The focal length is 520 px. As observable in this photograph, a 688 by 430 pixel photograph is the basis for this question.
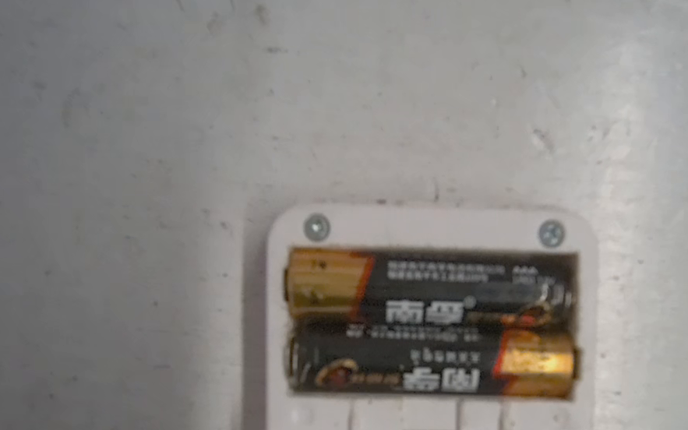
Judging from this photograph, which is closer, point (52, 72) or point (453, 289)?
point (453, 289)

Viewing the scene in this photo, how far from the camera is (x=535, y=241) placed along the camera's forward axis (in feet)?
0.27

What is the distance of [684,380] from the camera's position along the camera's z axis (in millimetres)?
88

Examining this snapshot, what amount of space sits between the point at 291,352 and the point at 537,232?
43mm

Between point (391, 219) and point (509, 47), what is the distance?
0.04 m

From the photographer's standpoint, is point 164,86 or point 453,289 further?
point 164,86

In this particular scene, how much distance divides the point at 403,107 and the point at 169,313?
0.179 feet

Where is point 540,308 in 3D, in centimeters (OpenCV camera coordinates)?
(3.2, 1.4, 8.0)

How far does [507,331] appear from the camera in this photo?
0.259ft

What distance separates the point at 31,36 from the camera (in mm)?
105

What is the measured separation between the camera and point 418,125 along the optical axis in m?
0.10

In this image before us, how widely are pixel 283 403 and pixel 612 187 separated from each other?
6.8 centimetres

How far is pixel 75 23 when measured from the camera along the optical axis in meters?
0.10

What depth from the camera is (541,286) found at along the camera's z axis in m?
0.08

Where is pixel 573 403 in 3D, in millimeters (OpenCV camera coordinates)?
(36, 27, 76)

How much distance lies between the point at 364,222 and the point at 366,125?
21 mm

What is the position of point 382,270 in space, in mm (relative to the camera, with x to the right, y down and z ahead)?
(7, 9, 83)

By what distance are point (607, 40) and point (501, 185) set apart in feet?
0.10

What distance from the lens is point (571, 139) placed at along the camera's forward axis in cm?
9.6

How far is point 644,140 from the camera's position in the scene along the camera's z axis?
0.10 metres
